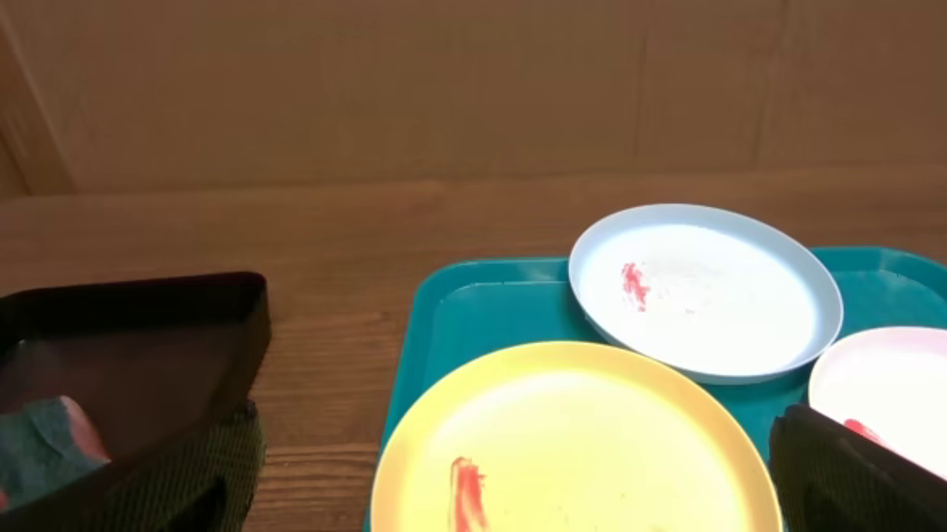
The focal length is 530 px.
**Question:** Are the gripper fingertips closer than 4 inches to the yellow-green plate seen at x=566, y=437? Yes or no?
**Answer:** no

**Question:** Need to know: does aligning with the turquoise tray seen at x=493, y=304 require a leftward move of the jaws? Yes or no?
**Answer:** yes

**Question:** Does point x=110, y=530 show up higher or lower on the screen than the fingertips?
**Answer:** In the picture, point x=110, y=530 appears lower than the fingertips.

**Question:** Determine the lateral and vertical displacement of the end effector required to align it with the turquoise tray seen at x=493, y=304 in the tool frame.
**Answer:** You'd move 0.7 inches to the left and 5.7 inches down.

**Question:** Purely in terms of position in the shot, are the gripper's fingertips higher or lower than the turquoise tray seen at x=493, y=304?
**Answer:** The gripper's fingertips are lower in the shot.

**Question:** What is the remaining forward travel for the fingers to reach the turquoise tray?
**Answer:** Looks like 10.4 inches.

